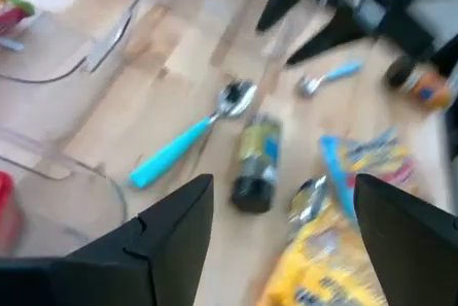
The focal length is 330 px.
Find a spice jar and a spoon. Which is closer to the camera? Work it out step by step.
Spice jar: at (411, 78), depth ≈ 56.4 cm
Spoon: at (237, 94), depth ≈ 41.1 cm
Depths: 41.1 < 56.4
Answer: spoon
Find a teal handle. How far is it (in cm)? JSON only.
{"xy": [154, 167], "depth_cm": 32.5}
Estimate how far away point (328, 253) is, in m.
0.328
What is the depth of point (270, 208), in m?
0.331
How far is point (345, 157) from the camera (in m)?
0.406
